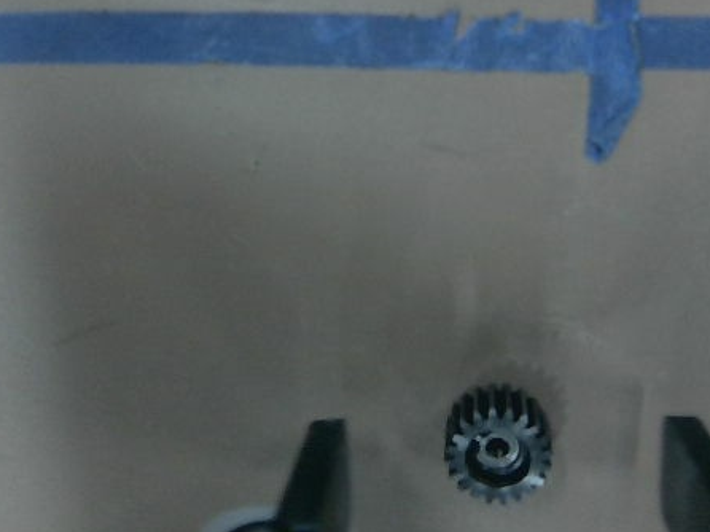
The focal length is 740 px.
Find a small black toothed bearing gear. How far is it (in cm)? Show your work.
Position in the image: (495, 437)
Endpoints: (498, 386), (498, 500)
Size in the image = 500 − 386 = 114 px
Physical size ≈ 2.3 cm
Distance from the camera = focal length × physical size / size in the image = 740 × 2.3 / 114 = 14.9 cm
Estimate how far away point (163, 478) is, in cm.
16.4
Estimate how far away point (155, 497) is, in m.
0.165
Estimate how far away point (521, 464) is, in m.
0.152
